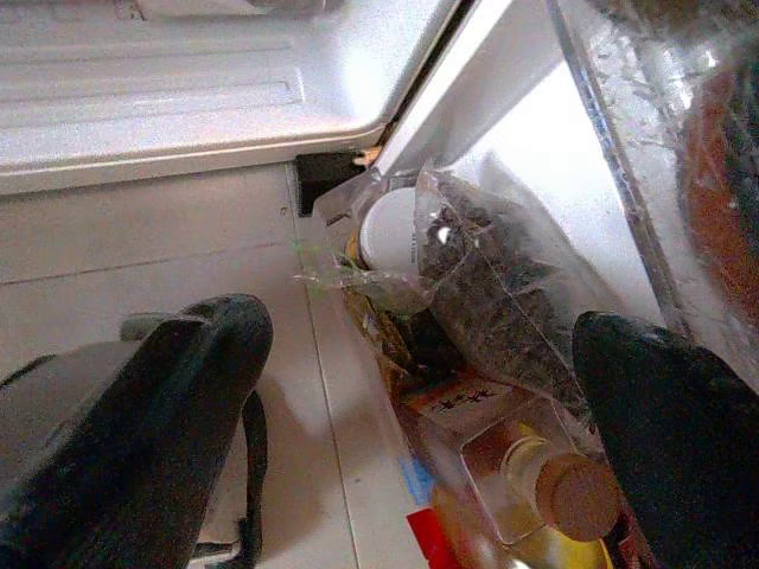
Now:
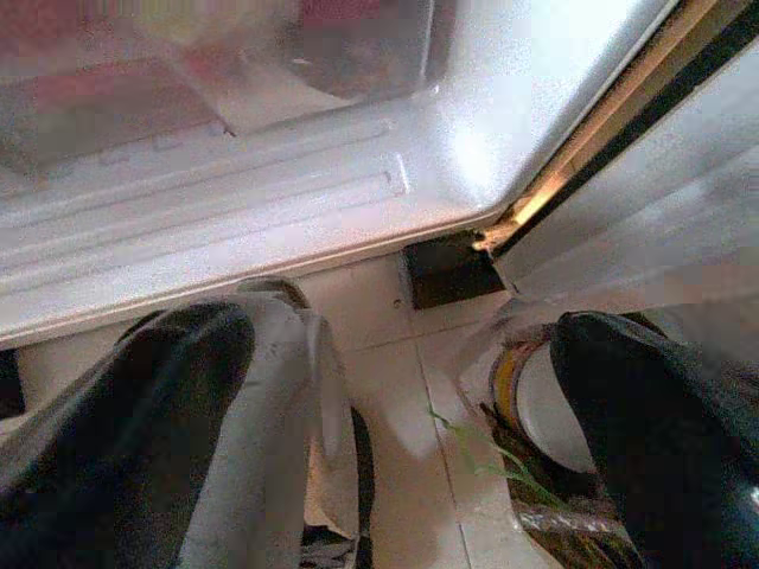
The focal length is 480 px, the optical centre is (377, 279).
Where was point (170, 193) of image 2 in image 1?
[76, 67]
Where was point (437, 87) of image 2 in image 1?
[333, 17]
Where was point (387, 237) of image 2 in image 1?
[283, 139]
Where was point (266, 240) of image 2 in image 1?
[174, 123]
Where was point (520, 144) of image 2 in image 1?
[397, 63]
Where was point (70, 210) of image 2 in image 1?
out of view
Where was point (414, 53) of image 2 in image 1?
out of view
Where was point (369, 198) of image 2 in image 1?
[271, 100]
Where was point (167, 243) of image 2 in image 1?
[71, 114]
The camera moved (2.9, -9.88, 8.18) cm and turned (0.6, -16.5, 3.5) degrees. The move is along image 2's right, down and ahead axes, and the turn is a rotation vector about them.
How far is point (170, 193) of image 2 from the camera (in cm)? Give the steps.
Same point in image 1: (76, 67)
Lens distortion: small
Without the rotation = (76, 67) rotated by (-0.6, 16.5, -3.5) degrees = (234, 111)
Shift in y = 111 - 193 = -82 px
Pixels from centre = 111 - 279 = -168 px
Depth = (focal length * move down - pixels from centre * move ahead) / shift = (480 * (-9.88) - (-168) * 8.18) / (-82) = (-4742.4 - (-1374.24)) / (-82) = -3368.16 / (-82) = 41.1 cm
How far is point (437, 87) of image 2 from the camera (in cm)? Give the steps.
Same point in image 1: (333, 17)
Lens distortion: small
Without the rotation = (333, 17) rotated by (-0.6, 16.5, -3.5) degrees = (456, 20)
Shift in y = 20 - 87 = -67 px
Pixels from centre = 20 - 279 = -259 px
Depth = (focal length * move down - pixels from centre * move ahead) / shift = (480 * (-9.88) - (-259) * 8.18) / (-67) = (-4742.4 - (-2118.62)) / (-67) = -2623.78 / (-67) = 39.2 cm
